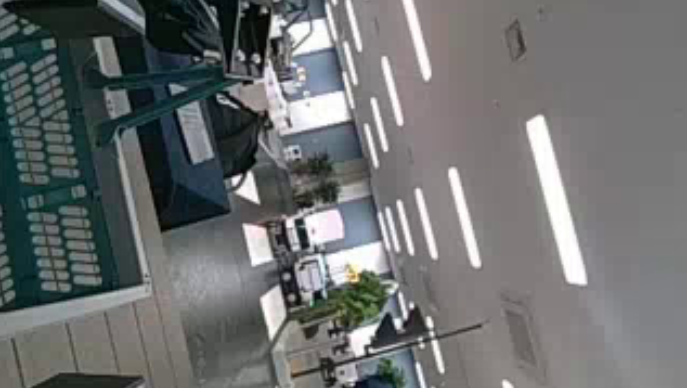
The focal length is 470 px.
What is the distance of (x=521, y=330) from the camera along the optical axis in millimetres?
4457

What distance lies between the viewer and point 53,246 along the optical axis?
37.0 cm

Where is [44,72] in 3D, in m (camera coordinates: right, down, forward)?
(-0.230, -0.094, 0.377)

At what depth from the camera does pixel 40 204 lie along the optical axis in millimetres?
370

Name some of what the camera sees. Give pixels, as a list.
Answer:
- planks (109, 365)

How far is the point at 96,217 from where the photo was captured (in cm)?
36.9

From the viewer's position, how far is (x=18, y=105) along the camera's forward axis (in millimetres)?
377

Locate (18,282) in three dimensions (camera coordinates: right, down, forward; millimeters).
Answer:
(-244, 67, 365)

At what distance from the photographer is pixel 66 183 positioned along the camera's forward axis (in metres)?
0.371

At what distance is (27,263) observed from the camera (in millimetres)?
366

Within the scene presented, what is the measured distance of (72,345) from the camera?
0.558m
